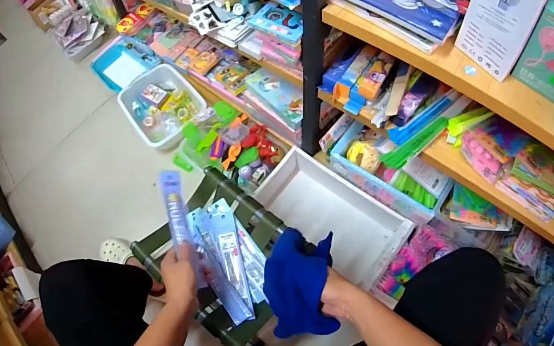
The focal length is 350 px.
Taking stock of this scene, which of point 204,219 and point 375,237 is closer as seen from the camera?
point 204,219

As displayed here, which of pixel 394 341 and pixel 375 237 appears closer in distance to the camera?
pixel 394 341

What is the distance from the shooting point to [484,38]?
417 millimetres

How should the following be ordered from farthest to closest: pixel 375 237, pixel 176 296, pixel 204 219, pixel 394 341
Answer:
pixel 375 237
pixel 204 219
pixel 176 296
pixel 394 341

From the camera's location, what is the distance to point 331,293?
0.45 m

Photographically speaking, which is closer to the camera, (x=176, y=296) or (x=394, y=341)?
(x=394, y=341)

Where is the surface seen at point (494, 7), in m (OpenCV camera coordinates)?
(0.297, -0.207, 0.368)

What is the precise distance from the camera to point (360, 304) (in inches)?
17.14

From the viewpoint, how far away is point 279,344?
83.3cm

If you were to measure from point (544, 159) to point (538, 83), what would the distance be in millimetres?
189

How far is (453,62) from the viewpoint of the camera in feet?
1.51

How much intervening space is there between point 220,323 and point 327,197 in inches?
21.10

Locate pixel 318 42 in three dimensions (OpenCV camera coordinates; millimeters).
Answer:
(75, -229, 592)

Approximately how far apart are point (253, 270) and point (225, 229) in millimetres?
93

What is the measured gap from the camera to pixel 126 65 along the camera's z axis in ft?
4.24

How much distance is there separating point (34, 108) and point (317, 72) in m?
1.26

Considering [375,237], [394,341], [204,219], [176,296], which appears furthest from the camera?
[375,237]

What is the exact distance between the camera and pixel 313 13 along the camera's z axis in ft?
1.73

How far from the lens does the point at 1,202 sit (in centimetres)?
99.2

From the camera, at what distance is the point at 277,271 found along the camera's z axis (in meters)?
0.48

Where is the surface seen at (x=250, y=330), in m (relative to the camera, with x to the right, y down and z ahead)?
(-0.043, 0.283, 0.581)

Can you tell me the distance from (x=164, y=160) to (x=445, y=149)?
2.723 ft

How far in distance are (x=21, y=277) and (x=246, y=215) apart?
714mm
